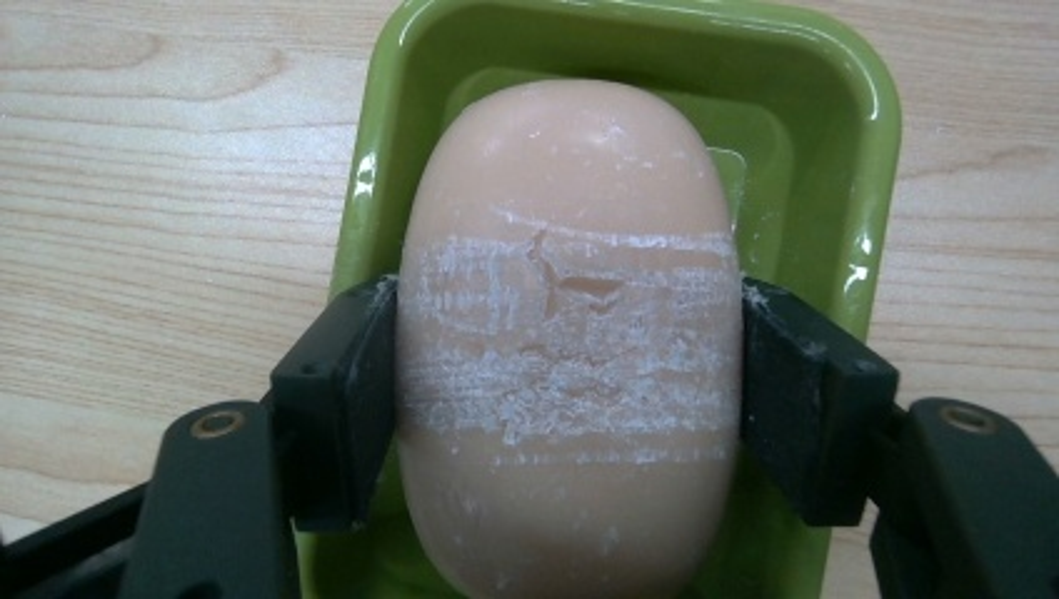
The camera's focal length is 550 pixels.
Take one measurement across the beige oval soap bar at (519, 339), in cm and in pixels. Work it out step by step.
Physical size ≈ 5.0 cm
Edge pixels: (398, 339), (740, 339)
Apparent size = 740 − 398 = 342 px
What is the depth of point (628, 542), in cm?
7.2
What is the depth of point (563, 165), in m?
0.075
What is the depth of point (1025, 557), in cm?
4.8
